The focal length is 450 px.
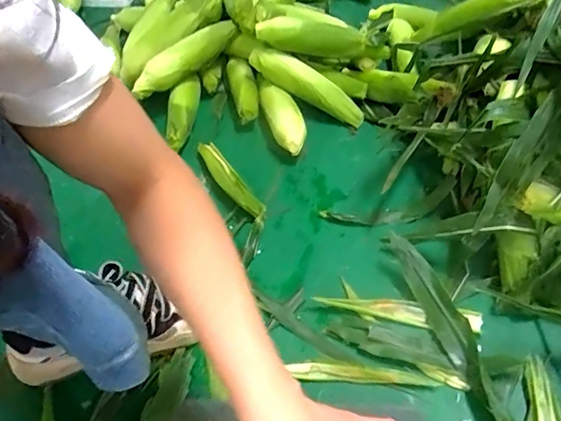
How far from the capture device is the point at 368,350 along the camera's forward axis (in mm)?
545

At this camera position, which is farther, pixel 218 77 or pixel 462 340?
pixel 218 77

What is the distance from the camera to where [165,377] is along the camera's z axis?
0.537 meters

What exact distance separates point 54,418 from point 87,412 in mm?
35

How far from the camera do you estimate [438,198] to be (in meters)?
0.698

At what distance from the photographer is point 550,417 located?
0.474 metres

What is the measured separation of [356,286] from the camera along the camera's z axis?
624mm

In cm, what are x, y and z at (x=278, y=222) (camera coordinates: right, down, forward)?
(-0.3, 1.8, 70.3)

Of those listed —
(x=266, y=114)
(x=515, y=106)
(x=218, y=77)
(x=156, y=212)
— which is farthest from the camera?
(x=218, y=77)

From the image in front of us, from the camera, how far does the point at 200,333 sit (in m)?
0.357

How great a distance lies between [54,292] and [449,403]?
16.73 inches

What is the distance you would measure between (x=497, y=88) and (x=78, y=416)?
0.669m

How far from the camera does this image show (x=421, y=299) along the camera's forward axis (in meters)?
0.568

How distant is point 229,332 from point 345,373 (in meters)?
0.232

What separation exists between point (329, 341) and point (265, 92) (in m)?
0.467

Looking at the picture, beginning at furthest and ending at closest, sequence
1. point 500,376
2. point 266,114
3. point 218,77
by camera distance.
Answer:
point 218,77, point 266,114, point 500,376

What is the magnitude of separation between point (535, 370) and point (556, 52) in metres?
0.375

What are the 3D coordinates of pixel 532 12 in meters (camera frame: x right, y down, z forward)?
(0.366, -0.288, 0.649)

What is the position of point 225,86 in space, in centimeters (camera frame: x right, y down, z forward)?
(-10.7, -24.5, 90.0)

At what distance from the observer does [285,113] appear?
0.772 metres

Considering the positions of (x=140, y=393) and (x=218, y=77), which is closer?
(x=140, y=393)

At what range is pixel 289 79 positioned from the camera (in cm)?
81.4
